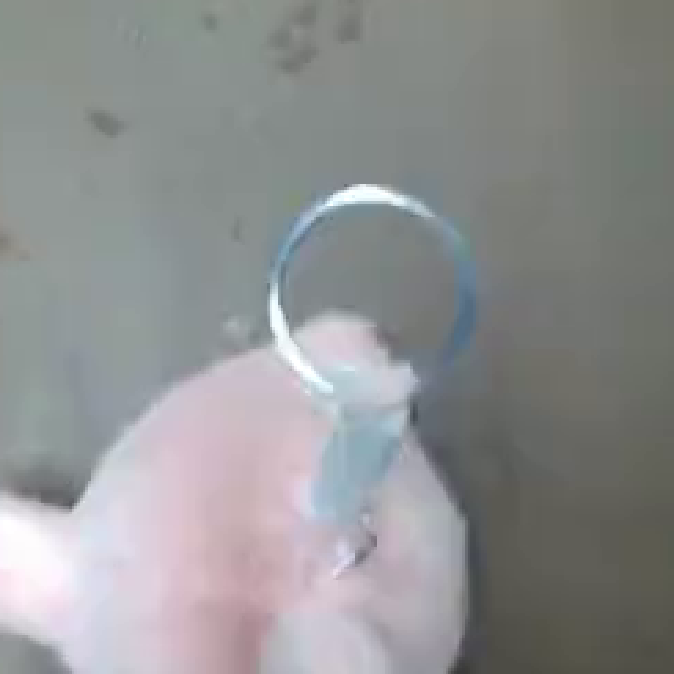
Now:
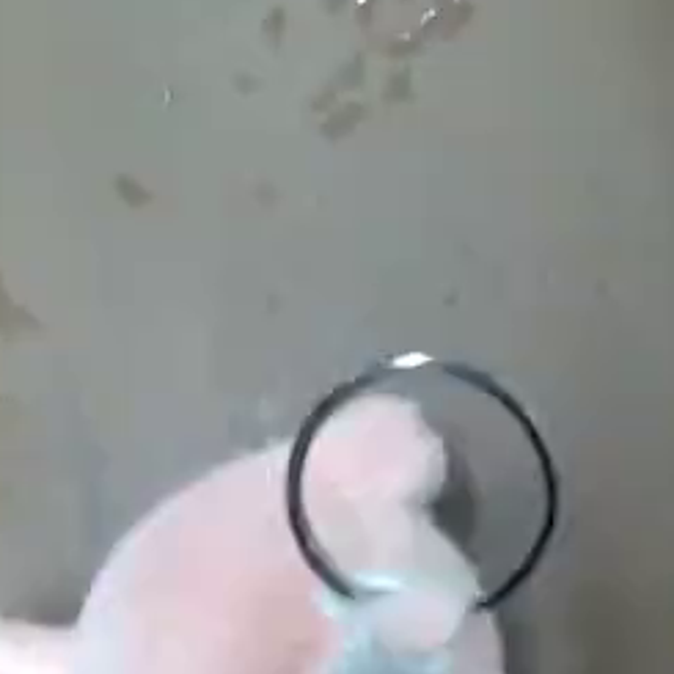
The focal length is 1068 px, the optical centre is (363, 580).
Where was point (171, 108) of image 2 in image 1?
[138, 44]
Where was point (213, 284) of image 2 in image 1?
[183, 211]
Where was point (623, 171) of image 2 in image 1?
[549, 109]
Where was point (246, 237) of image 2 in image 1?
[212, 168]
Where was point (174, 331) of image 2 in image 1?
[150, 255]
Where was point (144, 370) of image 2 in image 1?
[123, 290]
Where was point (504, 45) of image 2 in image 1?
out of view
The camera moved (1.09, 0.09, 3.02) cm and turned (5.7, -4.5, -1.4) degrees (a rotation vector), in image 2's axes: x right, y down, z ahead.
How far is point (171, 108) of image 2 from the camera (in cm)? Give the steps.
Match in image 1: (138, 44)
Lens distortion: too large to triangulate
Depth ≈ 21.1 cm
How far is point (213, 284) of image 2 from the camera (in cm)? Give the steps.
Match in image 1: (183, 211)
Lens distortion: small
Corrected for the turn = (183, 211) rotated by (-5.7, 4.5, 1.4) degrees = (280, 326)
Shift in x = 280 - 213 = 67 px
Pixels from centre = 280 - 363 = -83 px
Depth = (focal length * move right - pixels from centre * move ahead) / shift = (1068 * 1.09 - (-83) * 3.02) / 67 = (1164.12 - (-250.66)) / 67 = 1414.78 / 67 = 21.1 cm
